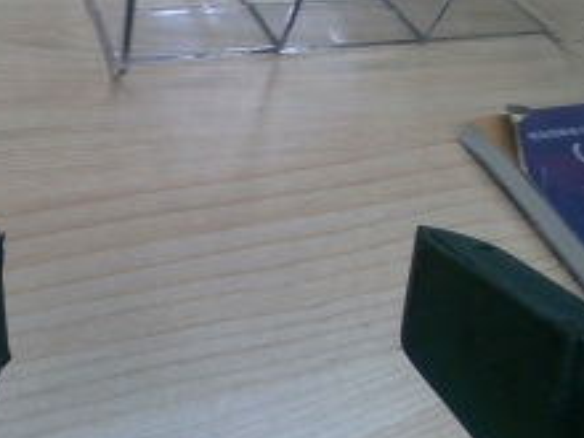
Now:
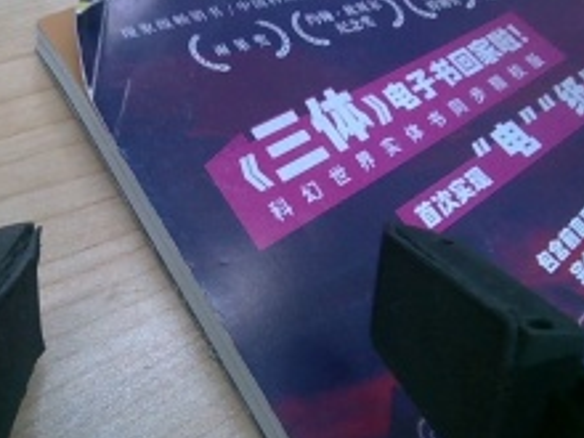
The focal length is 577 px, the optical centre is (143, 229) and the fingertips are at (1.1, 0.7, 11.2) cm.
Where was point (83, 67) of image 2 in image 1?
[520, 152]
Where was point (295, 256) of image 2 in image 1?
out of view
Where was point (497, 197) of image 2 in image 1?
out of view
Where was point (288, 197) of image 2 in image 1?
out of view
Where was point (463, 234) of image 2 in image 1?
out of view
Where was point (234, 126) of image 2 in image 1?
out of view
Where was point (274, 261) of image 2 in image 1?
out of view
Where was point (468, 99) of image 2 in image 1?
out of view
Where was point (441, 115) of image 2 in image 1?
out of view
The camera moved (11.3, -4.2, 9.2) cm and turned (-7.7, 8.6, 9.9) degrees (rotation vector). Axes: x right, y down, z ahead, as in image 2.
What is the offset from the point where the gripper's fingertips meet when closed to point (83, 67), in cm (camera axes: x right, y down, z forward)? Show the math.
Match in image 1: (520, 152)
Lens distortion: small
Without the rotation = (520, 152) rotated by (7.7, -8.6, -9.9) degrees = (393, 27)
Disparity in x = 393 - 83 = 310 px
Pixels from centre = 393 - 143 = 250 px
Depth = (focal length · move right - pixels from centre · move ahead) / disparity = (577 · 11.3 - 250 · 9.2) / 310 = (6520.1 - 2300) / 310 = 4220.1 / 310 = 13.6 cm
Right of the camera = (x - centre x) · depth / focal length = (83 - 143) · 13.6 / 577 = -1.4 cm
Down from the camera = (y - centre y) · depth / focal length = (67 - 229) · 13.6 / 577 = -3.8 cm
Offset = (right, down, depth) - fingertips = (-1.4, -3.8, 13.6) - (1.1, 0.7, 11.2) = (-2.5, -4.5, 2.4) cm
Is that point where the fingertips would close? no
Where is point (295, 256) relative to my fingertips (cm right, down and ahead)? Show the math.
Match in image 1: out of view, so can't triangulate
Depth ≈ 12.0 cm
Right of the camera = (x - centre x) · depth / focal length = (295 - 143) · 12.0 / 577 = 3.2 cm
Down from the camera = (y - centre y) · depth / focal length = (256 - 229) · 12.0 / 577 = 0.6 cm
Offset = (right, down, depth) - fingertips = (3.2, 0.6, 12.0) - (1.1, 0.7, 11.2) = (2.1, -0.1, 0.8) cm
Is that point where the fingertips would close? maybe
